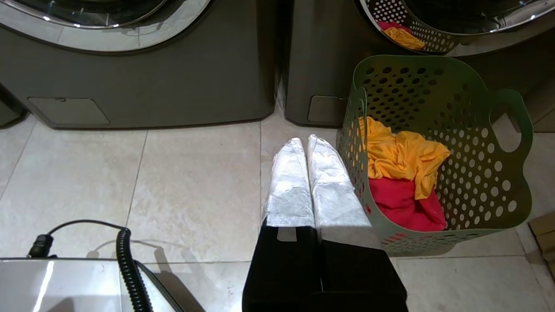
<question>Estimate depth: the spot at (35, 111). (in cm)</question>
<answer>That's 79.4 cm.</answer>
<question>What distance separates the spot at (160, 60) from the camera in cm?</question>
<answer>Roughly 67.7 cm.</answer>
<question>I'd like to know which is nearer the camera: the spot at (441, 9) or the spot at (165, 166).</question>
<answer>The spot at (441, 9), I think.</answer>
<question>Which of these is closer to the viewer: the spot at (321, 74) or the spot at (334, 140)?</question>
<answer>The closer one is the spot at (321, 74).</answer>
